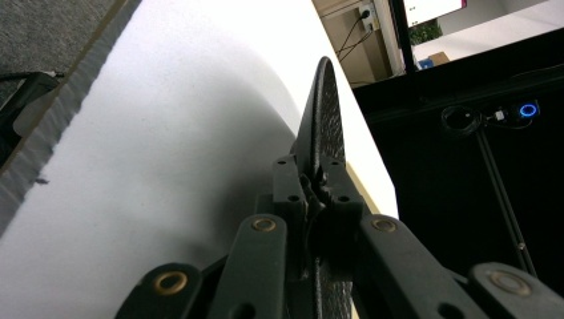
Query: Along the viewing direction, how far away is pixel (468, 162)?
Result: 105.9 cm
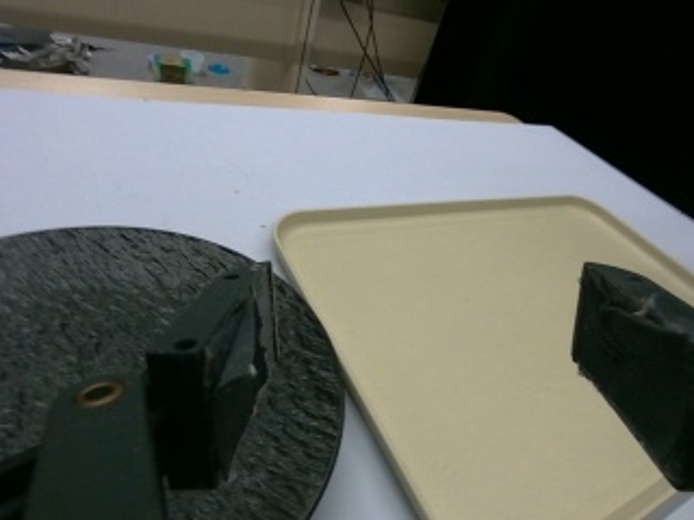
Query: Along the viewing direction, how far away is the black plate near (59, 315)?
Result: 22.9 cm
